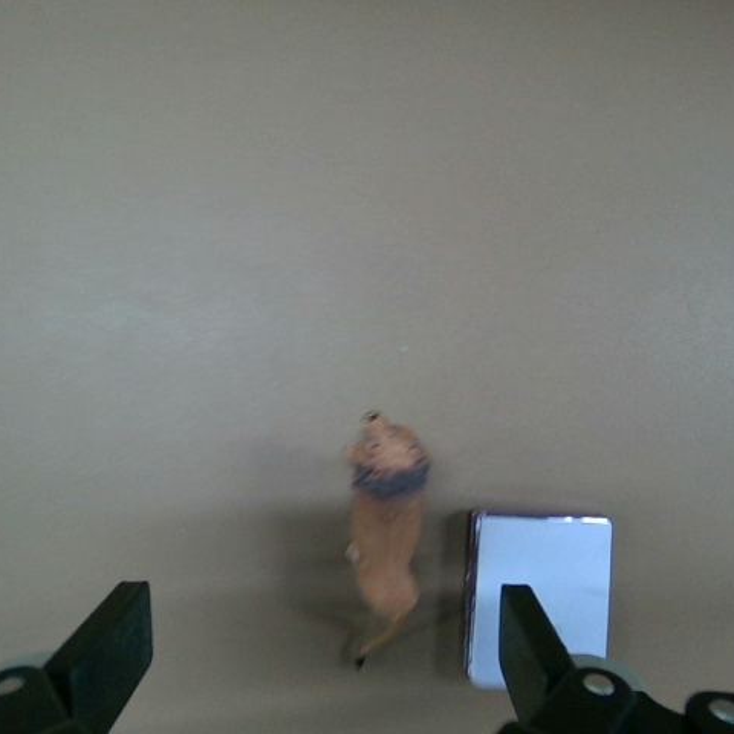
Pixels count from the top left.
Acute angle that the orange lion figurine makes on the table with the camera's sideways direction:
89 deg
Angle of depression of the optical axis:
82 deg
